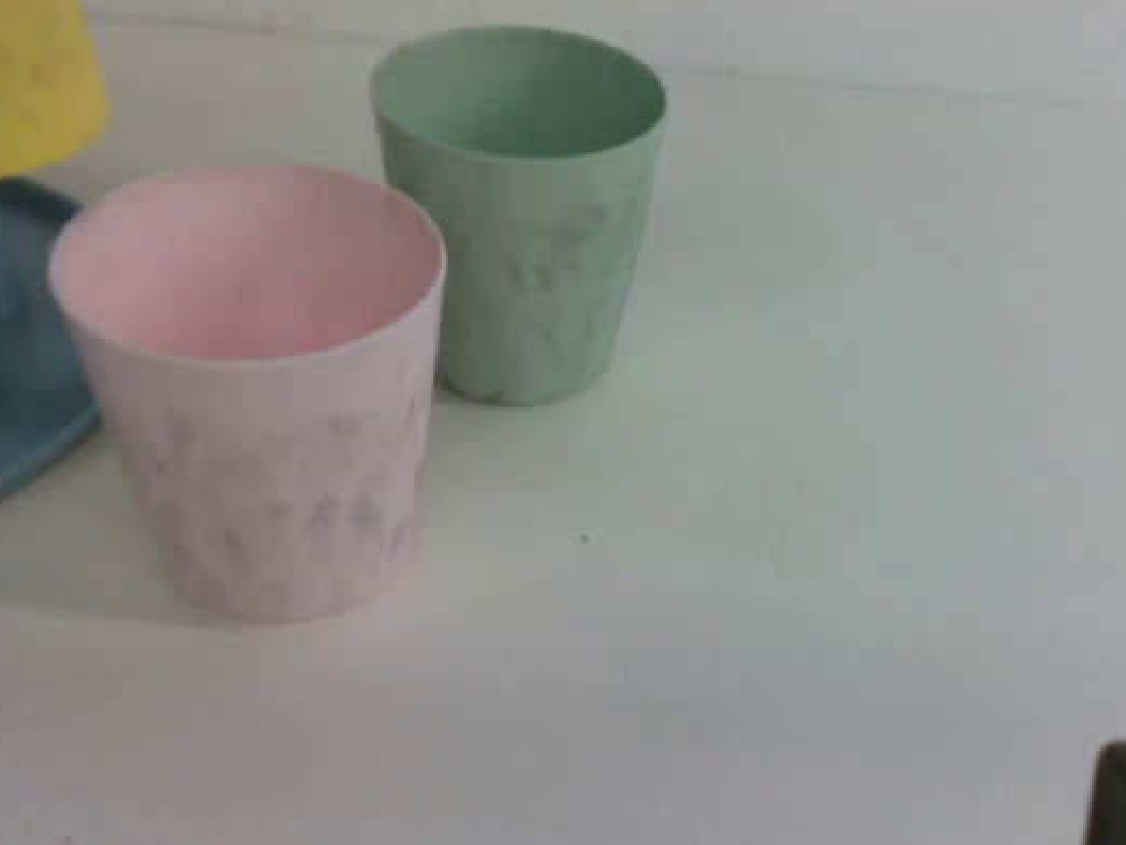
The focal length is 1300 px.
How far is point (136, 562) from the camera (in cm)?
31.7
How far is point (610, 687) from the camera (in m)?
0.304
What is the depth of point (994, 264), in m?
0.469
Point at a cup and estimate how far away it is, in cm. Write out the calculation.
Location: (254, 307)
Endpoints: (212, 607), (258, 167)
Span in the image = √((258 - 212)² + (607 - 167)²) = 442 px
Physical span ≈ 10.1 cm
Distance from the camera = focal length × physical span / span in the image = 1300 × 10.1 / 442 = 29.7 cm
